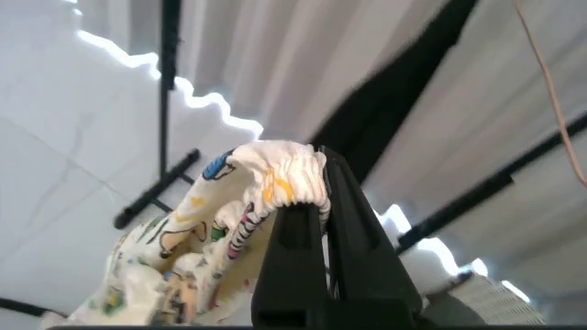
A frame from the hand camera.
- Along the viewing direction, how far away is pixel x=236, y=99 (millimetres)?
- 1372 mm.
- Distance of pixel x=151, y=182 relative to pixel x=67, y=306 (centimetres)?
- 43.0 cm.
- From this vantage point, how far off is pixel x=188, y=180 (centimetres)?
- 111.6 cm.
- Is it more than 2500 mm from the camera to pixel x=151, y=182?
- No.
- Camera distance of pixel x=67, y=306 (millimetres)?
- 762 mm.
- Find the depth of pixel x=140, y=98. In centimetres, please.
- 125.6 cm.
